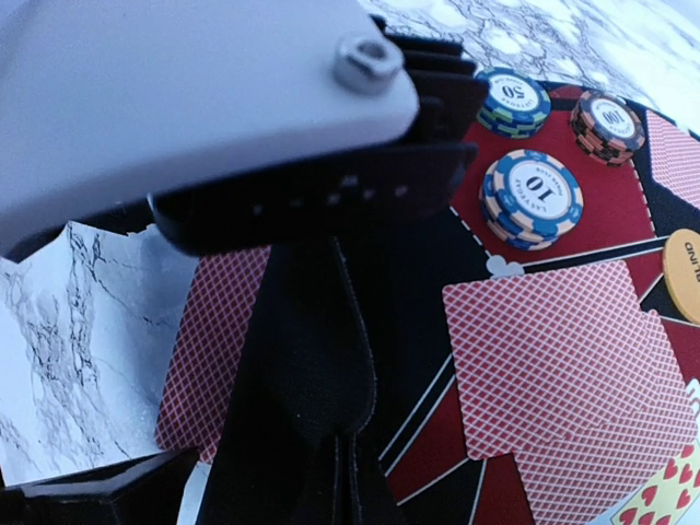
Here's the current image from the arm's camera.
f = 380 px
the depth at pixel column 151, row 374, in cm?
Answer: approximately 12.8 cm
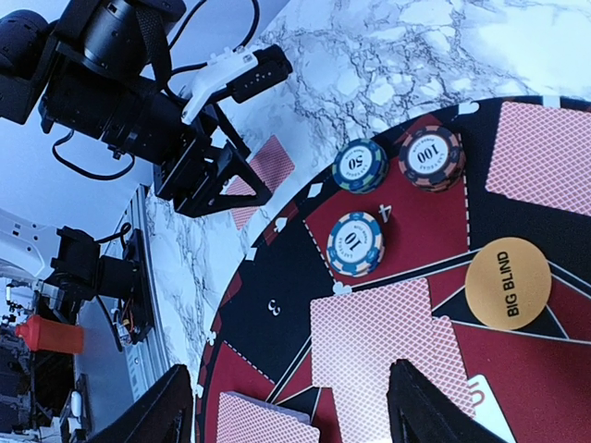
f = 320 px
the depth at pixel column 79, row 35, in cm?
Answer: approximately 14.5 cm
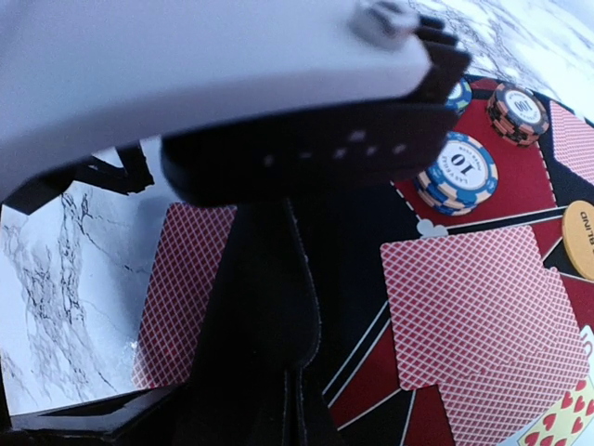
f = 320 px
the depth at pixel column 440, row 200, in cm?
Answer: approximately 13.3 cm
